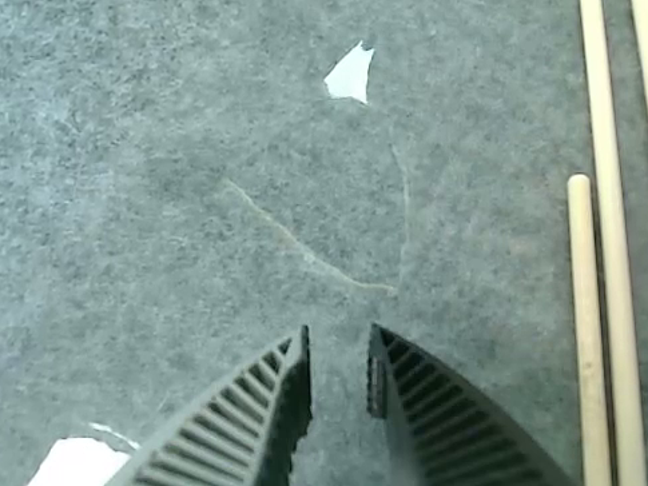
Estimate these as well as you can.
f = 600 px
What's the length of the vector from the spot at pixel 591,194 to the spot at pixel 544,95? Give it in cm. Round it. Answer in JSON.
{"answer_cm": 3}
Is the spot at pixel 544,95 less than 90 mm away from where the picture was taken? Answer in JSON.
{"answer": false}
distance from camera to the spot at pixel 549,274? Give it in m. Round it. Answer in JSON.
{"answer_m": 0.16}
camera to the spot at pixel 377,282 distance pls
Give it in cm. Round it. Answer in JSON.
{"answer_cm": 16}
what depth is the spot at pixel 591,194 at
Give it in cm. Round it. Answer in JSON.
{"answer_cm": 16}
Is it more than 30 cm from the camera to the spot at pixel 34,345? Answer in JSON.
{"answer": false}
